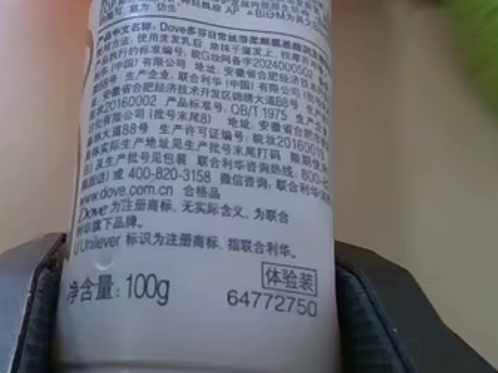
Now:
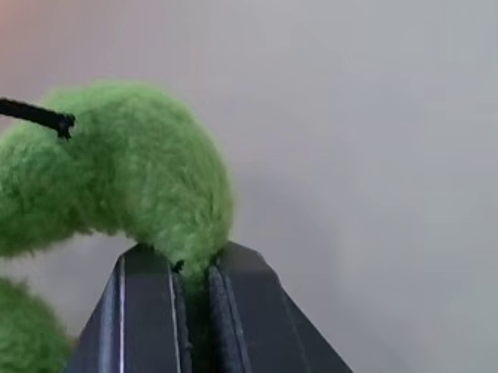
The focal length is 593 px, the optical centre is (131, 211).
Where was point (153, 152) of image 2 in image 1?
moved
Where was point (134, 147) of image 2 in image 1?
moved
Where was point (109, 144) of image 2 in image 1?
moved
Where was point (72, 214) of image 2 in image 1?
moved
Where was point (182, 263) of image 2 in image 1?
moved
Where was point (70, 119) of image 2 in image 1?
moved
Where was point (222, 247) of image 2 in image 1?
on the gripper
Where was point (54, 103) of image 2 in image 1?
moved
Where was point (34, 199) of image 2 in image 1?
moved
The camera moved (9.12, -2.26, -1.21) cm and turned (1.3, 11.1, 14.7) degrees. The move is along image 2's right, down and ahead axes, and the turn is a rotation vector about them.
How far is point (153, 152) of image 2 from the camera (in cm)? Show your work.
Same point in image 1: it moved, so can't triangulate
Estimated depth ≈ 9.2 cm
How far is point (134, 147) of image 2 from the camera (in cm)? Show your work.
Same point in image 1: it moved, so can't triangulate
Estimated depth ≈ 9.3 cm
